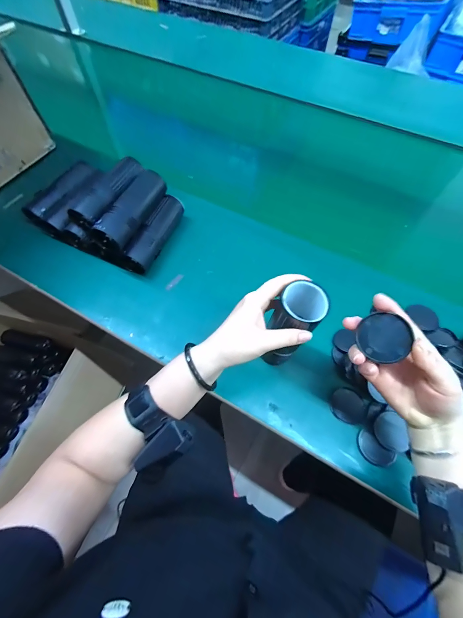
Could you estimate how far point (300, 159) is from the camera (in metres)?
1.797

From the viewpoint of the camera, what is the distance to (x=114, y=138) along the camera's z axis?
144.7cm

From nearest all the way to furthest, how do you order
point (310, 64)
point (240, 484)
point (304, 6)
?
point (240, 484) < point (310, 64) < point (304, 6)

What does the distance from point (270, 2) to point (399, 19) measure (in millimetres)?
638

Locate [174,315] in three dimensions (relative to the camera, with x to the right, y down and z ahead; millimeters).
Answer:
(-100, 11, 487)

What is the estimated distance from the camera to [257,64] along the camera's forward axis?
1.305 metres

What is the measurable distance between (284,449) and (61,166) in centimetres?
111.1

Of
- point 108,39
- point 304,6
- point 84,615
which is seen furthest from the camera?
point 304,6

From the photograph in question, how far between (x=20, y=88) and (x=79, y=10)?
998 millimetres

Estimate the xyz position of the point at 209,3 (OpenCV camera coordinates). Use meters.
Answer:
(-0.114, -1.564, 1.407)

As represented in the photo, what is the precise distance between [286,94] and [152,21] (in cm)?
68.8

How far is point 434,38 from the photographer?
1343mm

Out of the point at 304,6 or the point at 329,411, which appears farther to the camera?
the point at 304,6

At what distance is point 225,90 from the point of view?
1473 mm

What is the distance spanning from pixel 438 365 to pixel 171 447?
0.267 m

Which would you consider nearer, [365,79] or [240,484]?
[240,484]

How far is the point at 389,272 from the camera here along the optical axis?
2160 mm

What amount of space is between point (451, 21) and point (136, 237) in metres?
1.967

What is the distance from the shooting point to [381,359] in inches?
10.77

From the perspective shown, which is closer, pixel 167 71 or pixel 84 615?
pixel 84 615

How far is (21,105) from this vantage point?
617 mm

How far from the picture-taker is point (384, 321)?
0.905 feet

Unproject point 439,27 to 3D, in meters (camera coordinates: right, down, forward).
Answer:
(1.003, -1.357, 1.325)
